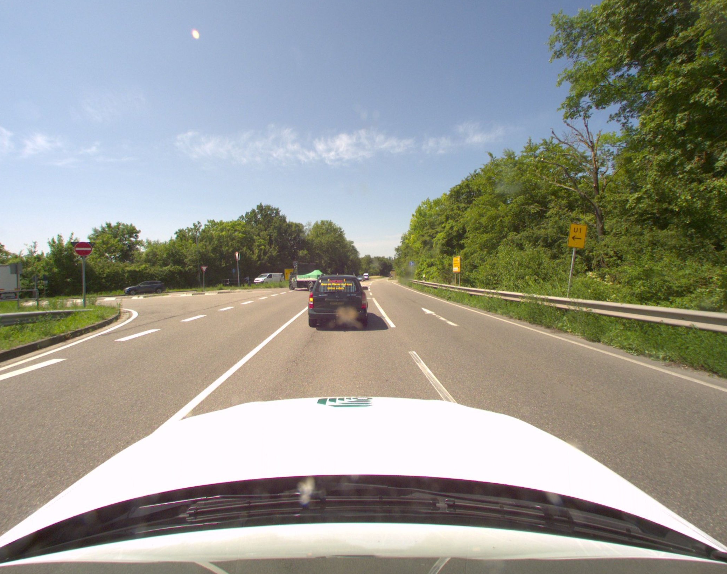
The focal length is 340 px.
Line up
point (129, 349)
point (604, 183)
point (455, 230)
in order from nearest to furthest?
1. point (129, 349)
2. point (604, 183)
3. point (455, 230)

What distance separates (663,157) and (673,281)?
3.74 meters

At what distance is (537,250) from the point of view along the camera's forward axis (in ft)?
53.6

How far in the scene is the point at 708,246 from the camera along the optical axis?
10.6 metres

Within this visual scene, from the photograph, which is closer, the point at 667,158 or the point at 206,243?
the point at 667,158

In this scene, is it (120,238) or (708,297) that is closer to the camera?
(708,297)

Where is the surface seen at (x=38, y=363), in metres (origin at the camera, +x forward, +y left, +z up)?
(5.46, 5.53, -1.28)

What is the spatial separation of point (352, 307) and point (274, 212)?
63507mm

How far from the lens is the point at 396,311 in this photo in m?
13.0

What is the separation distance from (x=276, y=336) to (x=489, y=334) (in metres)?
5.01

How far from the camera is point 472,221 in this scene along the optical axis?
2153 cm

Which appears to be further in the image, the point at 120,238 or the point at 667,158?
the point at 120,238

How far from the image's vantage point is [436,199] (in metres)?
51.0

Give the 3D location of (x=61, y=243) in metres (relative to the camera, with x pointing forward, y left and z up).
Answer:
(37.48, 35.74, 4.99)

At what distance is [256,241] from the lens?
58.7 meters

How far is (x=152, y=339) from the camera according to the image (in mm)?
7619

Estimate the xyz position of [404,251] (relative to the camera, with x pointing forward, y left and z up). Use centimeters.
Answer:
(7072, -817, 728)

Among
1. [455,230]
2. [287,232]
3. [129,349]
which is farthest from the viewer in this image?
[287,232]

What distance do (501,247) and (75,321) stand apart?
1719cm

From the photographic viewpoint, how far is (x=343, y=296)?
29.0 ft

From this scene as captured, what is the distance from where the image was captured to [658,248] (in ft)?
38.3

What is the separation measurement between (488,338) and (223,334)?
622 centimetres

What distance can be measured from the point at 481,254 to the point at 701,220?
11296mm
